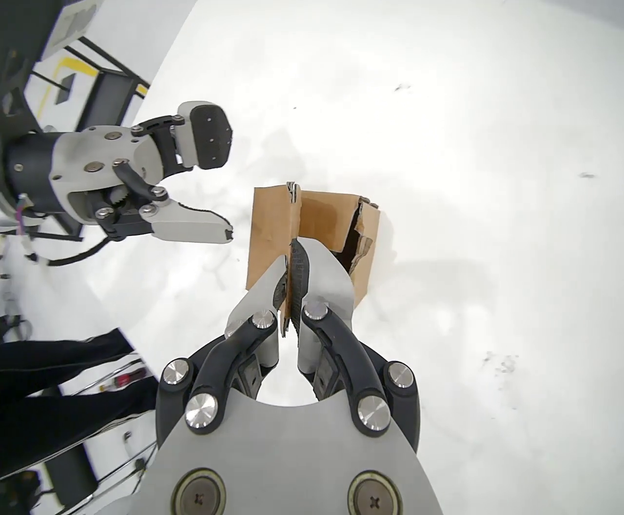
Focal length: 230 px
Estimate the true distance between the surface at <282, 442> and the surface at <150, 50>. 221.6 cm or so.
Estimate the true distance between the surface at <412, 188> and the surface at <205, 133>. 19.4 cm or so.
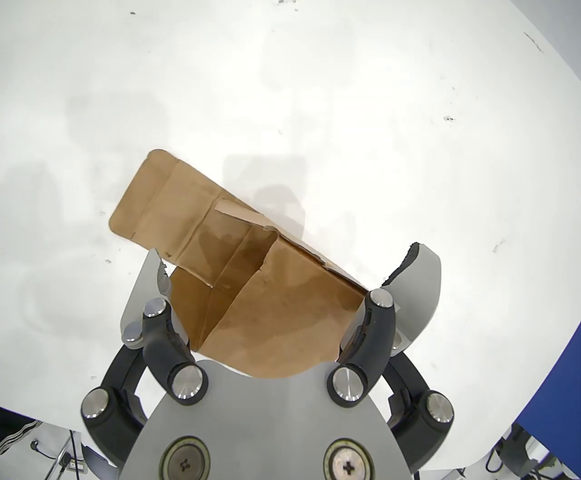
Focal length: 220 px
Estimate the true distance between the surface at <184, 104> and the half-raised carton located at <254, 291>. 15.0 cm or so.
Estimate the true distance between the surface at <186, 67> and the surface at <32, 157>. 13.6 cm or so.
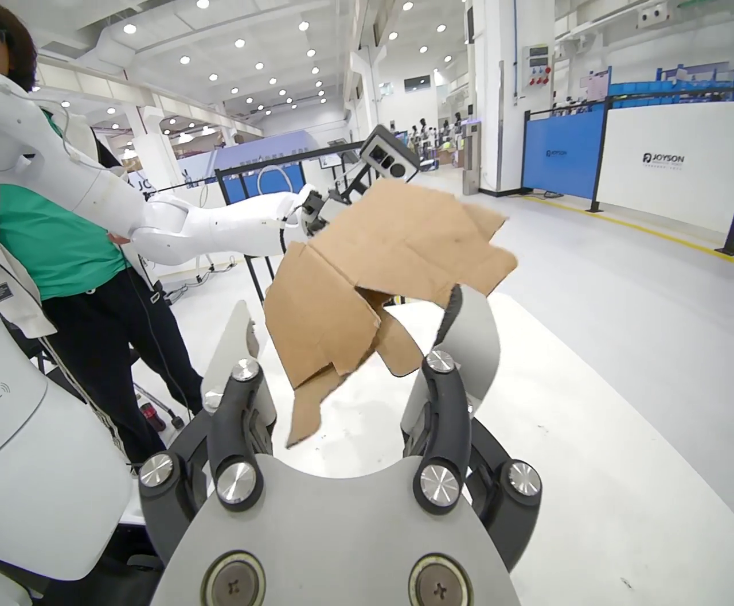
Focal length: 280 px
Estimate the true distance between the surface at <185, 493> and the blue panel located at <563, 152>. 455.1 cm or so.
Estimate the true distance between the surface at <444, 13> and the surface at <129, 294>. 664.4 cm or so.
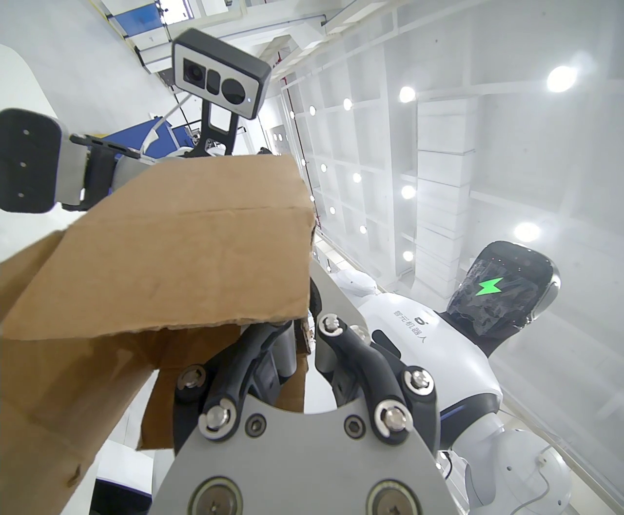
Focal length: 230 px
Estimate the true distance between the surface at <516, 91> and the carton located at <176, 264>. 479.2 cm or so.
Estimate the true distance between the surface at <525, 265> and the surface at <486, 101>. 452.6 cm or so.
